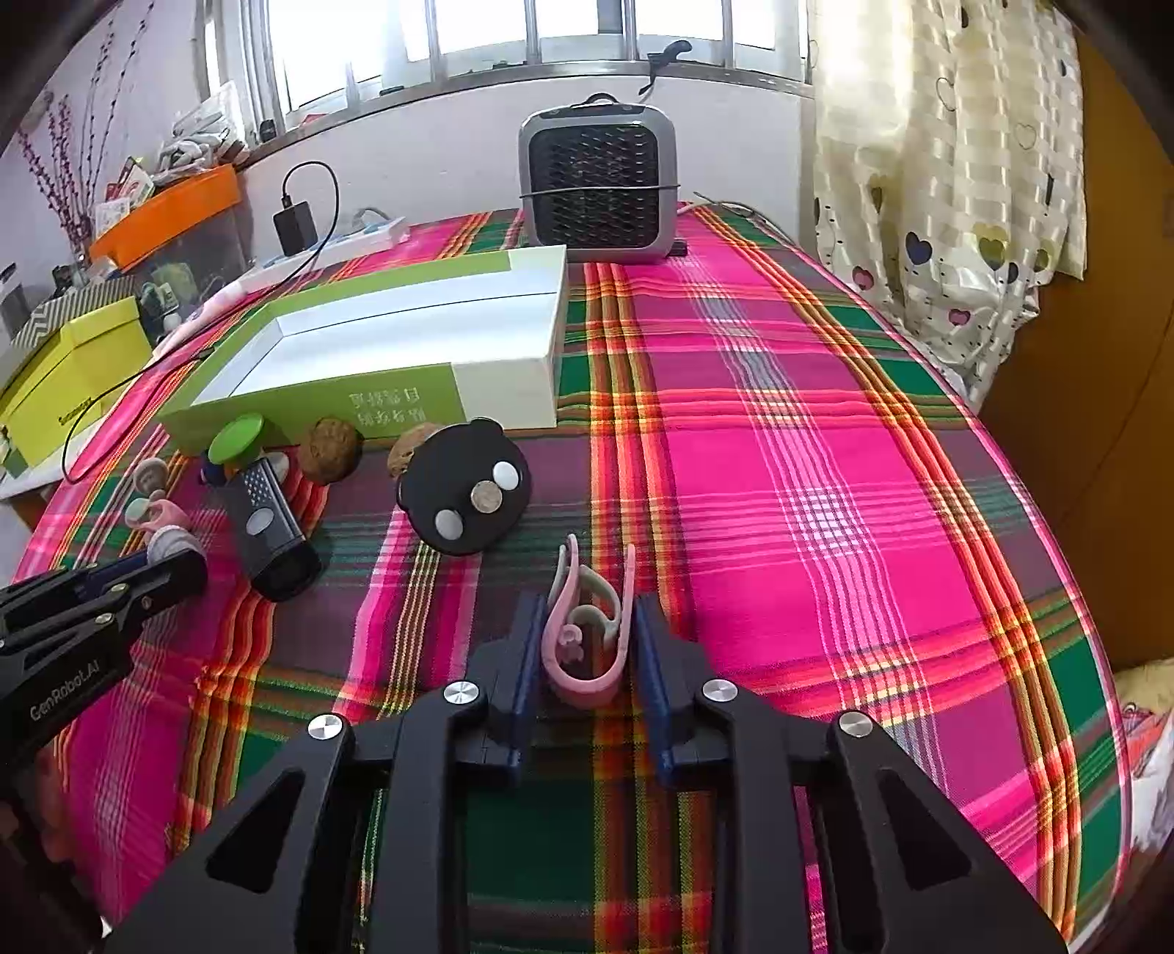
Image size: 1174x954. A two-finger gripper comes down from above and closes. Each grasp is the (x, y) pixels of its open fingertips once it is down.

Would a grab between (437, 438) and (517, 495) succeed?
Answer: No

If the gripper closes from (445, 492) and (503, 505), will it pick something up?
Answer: No

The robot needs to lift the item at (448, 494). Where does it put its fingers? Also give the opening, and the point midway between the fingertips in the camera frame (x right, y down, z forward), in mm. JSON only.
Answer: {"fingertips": [[378, 553], [554, 447]], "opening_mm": 74, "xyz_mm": [-40, 2, 153]}

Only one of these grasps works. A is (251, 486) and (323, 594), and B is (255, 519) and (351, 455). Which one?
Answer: A

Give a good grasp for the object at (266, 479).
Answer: [[230, 570], [321, 500]]

